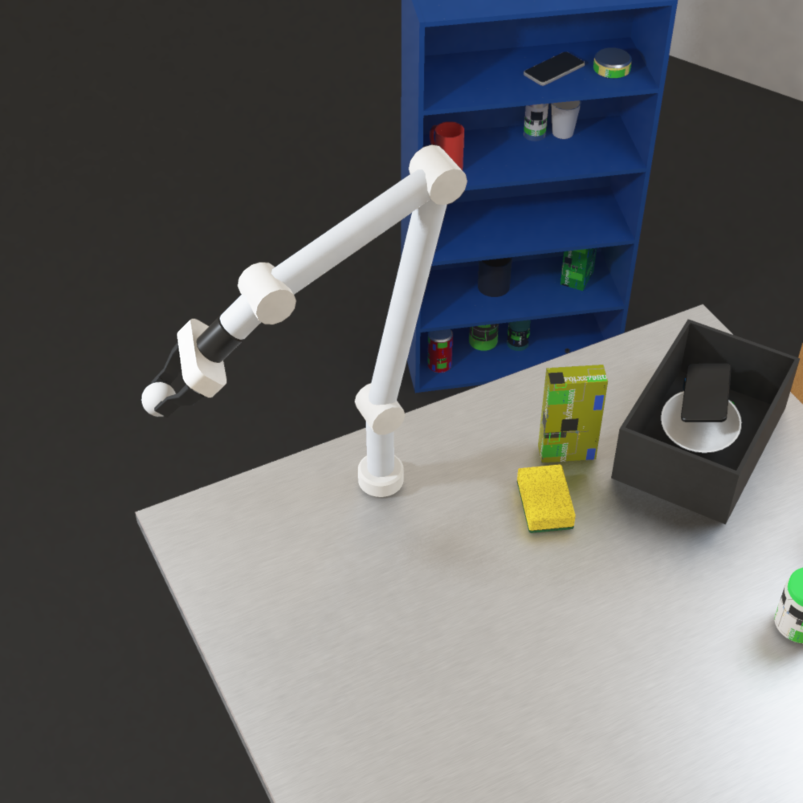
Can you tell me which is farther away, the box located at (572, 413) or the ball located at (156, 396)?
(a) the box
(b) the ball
a
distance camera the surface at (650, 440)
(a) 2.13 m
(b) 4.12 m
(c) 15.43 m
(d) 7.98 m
a
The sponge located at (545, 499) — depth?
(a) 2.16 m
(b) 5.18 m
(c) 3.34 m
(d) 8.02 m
a
